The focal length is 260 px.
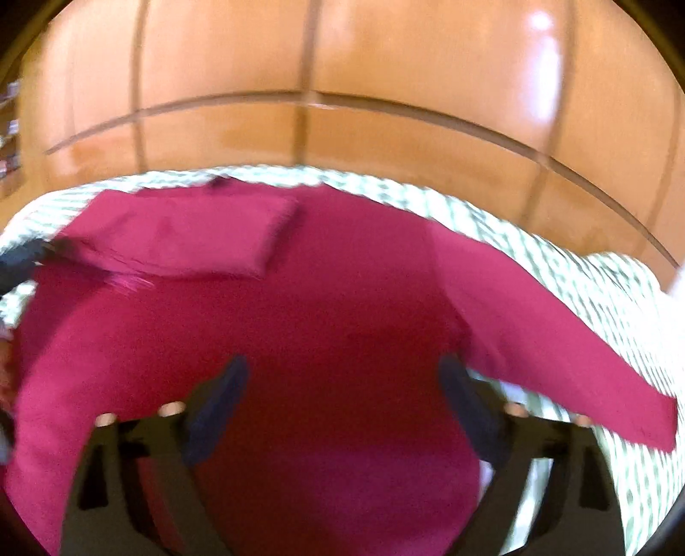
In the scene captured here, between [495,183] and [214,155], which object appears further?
[214,155]

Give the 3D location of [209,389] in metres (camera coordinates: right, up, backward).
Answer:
(-0.047, -0.038, -0.082)

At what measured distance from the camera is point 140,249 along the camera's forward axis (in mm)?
205

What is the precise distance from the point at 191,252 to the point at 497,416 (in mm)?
237

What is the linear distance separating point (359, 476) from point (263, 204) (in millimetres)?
243

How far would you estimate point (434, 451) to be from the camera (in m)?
0.12

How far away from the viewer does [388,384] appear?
15.1 cm

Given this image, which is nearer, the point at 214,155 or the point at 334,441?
the point at 334,441

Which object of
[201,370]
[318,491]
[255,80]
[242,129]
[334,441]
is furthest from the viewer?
[242,129]

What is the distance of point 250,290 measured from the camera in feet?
0.63

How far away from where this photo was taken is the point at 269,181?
1.150 ft

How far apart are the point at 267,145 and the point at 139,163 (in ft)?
1.16

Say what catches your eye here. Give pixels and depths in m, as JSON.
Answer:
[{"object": "red garment", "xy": [326, 308], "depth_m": 0.188}]

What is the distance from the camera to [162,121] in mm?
359

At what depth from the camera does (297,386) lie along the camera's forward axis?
14.6 centimetres

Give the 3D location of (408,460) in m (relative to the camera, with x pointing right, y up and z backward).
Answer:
(0.037, -0.096, -0.117)

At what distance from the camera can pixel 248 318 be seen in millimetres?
176

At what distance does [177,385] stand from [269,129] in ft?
1.26
